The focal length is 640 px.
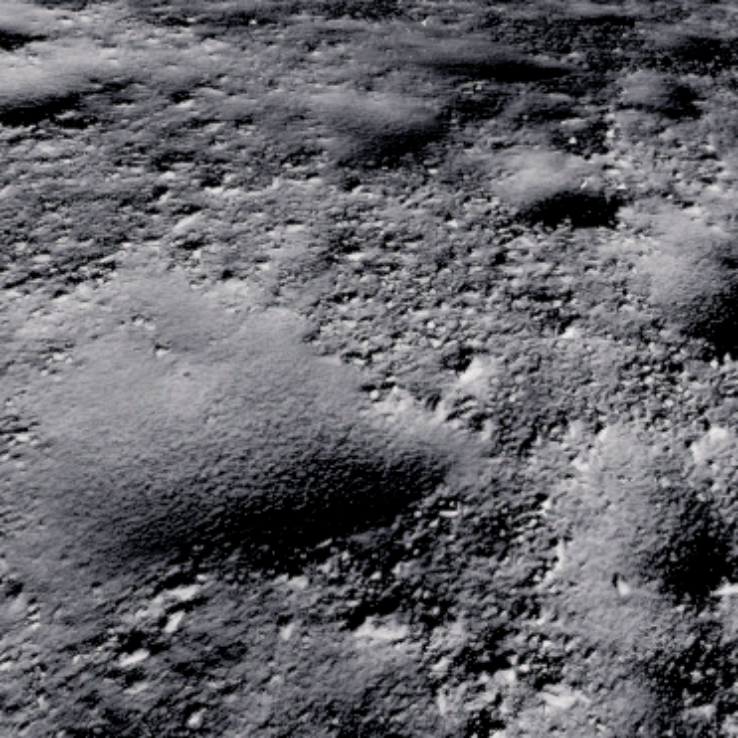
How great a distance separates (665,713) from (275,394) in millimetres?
1646

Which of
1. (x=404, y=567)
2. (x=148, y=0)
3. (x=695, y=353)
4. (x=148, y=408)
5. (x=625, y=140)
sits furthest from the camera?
(x=148, y=0)

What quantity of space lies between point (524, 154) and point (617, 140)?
79 centimetres

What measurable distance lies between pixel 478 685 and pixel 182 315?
179cm

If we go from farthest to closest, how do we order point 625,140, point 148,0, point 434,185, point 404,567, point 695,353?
point 148,0
point 625,140
point 434,185
point 695,353
point 404,567

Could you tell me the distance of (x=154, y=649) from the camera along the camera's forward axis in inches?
77.7

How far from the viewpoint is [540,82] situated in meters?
4.81

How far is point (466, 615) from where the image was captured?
216cm

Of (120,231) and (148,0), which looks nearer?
(120,231)

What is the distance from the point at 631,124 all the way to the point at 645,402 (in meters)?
2.63

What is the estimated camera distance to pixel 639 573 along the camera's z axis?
2315 millimetres

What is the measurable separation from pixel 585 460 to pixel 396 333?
94 centimetres

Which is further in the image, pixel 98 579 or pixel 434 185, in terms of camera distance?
pixel 434 185

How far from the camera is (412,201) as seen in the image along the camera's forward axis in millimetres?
3493

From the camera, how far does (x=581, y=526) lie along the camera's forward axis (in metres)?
2.40

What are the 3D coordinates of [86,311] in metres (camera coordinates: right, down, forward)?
(-1.21, -0.26, 2.73)

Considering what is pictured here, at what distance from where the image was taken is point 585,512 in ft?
7.99

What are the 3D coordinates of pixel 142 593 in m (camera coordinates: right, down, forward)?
(-0.69, 0.67, 2.07)

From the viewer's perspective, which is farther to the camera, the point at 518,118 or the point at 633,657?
the point at 518,118

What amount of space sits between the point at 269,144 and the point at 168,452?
85.6 inches

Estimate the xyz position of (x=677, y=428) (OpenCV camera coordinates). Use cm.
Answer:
(130, 23, 273)

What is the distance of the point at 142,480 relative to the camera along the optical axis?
2302 millimetres

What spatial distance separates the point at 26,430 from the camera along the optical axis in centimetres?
236
